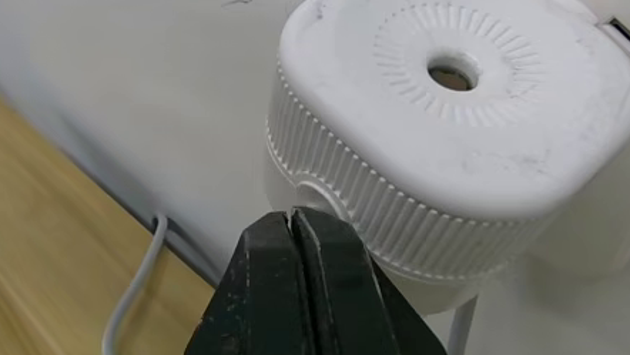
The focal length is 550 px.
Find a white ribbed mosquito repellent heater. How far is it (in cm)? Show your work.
Pixel: (451, 99)
Edges: (297, 10), (566, 205)
Span in pixels = sqrt((566 - 297)^2 + (205 - 10)^2) = 332 px
Actual span: about 5.5 cm
Depth = focal length * actual span / span in pixels = 550 * 5.5 / 332 = 9.1 cm
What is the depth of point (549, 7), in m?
0.102
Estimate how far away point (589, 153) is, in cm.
8.4
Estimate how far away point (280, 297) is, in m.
0.072
